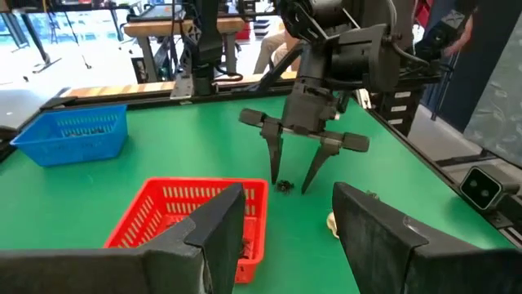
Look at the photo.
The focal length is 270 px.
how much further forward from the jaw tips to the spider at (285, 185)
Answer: about 25.5 cm
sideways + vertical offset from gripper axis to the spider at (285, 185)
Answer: 2.1 cm to the right, 13.0 cm down
